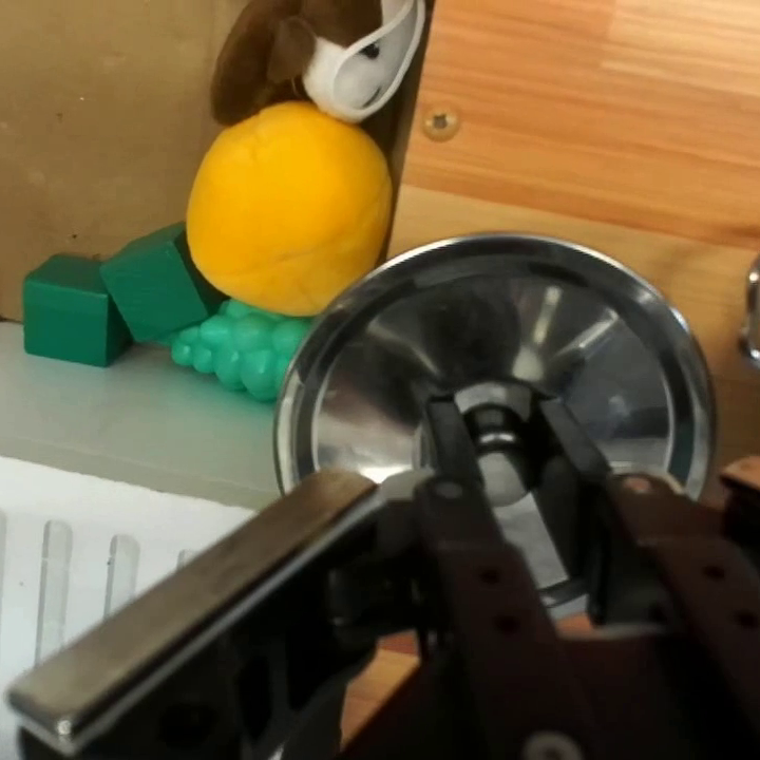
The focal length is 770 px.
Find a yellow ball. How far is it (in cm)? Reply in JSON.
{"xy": [289, 196], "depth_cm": 21.4}
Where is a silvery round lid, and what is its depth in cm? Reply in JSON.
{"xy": [492, 315], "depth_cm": 17.1}
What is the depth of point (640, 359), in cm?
17.2
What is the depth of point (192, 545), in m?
0.207
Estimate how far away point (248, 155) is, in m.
0.217
